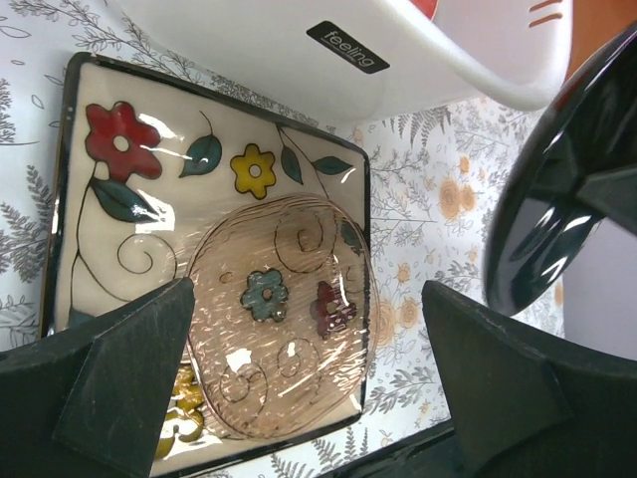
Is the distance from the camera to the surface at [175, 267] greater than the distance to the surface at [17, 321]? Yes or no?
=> yes
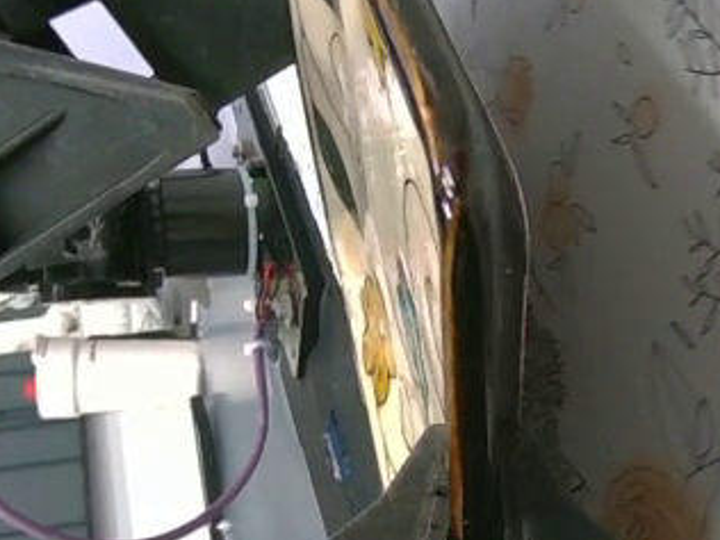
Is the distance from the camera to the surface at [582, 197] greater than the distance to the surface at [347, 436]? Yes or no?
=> no
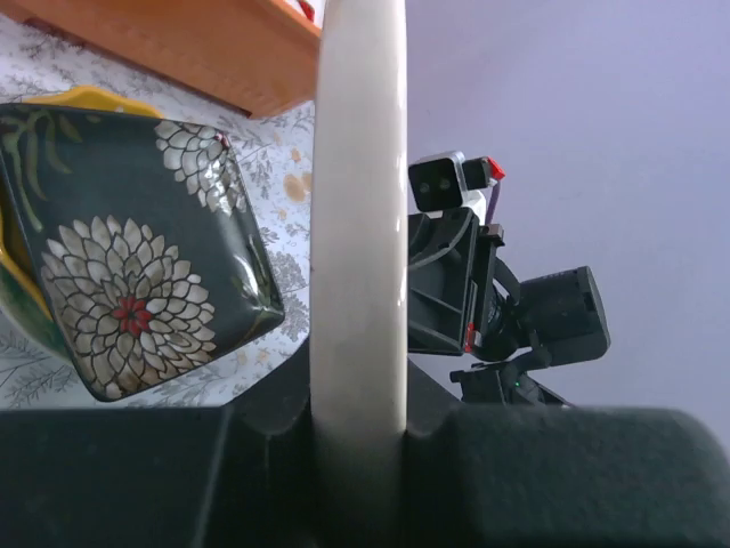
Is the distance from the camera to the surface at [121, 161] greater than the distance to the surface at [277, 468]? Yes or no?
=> yes
